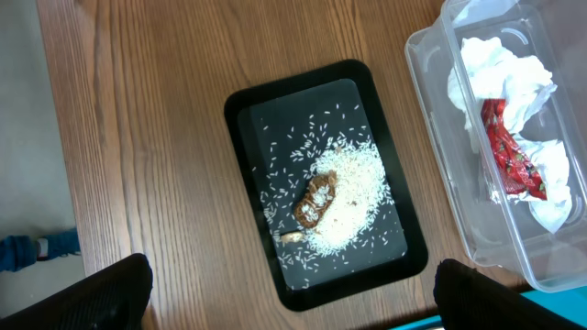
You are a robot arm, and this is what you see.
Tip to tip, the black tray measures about 11 inches.
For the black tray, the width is 8 inches.
